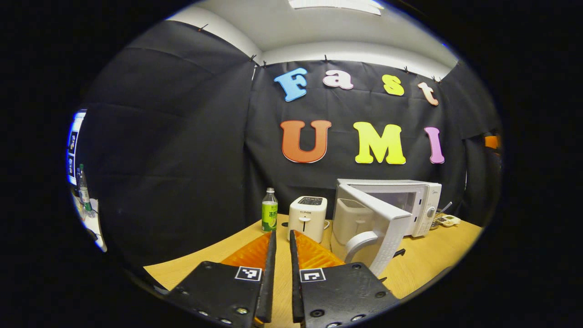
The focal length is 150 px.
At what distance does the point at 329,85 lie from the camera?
84.5 centimetres

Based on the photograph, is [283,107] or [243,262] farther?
[283,107]

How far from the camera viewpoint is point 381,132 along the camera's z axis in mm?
730

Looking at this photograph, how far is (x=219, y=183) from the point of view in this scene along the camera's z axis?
0.779 meters

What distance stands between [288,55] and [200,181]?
5.003 ft

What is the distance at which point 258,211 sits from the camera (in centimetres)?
91.6

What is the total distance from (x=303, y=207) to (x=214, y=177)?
1.910ft

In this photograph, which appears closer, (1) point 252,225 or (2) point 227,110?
(1) point 252,225

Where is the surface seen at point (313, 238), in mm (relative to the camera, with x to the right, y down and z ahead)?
(75, 260, 402)

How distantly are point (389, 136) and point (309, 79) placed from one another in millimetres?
712

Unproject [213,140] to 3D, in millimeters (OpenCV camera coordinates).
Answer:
(-437, -167, 744)

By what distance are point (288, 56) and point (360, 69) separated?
720 millimetres

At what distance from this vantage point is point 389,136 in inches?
28.07

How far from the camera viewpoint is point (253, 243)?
0.357 ft

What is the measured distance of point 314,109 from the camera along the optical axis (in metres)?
0.853

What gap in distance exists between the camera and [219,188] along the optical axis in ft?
2.547

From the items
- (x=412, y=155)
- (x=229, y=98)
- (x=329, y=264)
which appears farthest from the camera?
(x=229, y=98)
